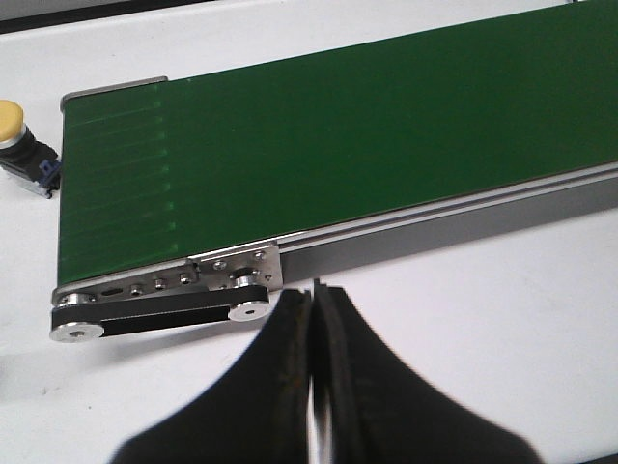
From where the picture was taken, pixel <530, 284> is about 339 mm away.
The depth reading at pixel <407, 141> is 322 mm.
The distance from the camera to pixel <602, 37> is 366 mm.
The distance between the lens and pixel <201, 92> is 352 mm.
